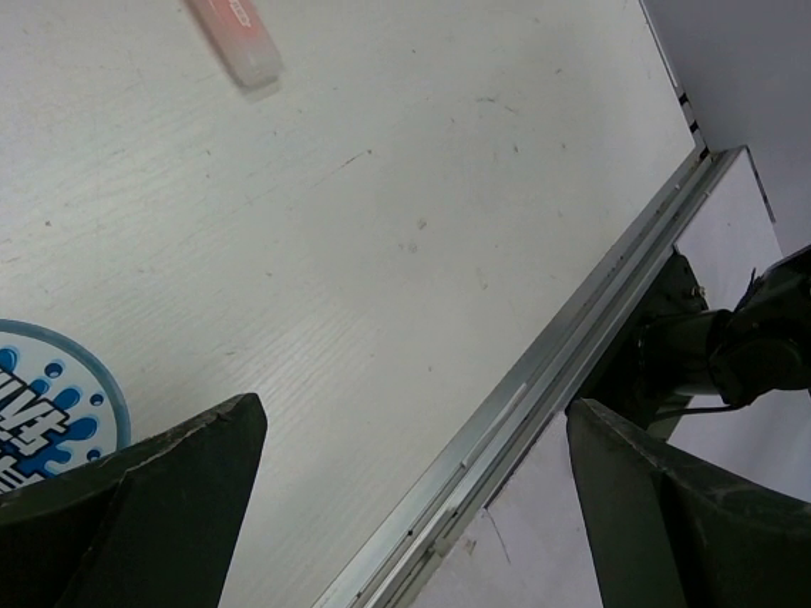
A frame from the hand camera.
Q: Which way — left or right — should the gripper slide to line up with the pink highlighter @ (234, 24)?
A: Left.
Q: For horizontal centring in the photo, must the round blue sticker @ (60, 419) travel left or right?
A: Right.
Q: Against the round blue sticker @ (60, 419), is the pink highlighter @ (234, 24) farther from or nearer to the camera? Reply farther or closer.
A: Farther.
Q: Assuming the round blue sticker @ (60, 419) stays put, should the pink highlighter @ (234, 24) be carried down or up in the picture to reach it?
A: Down.
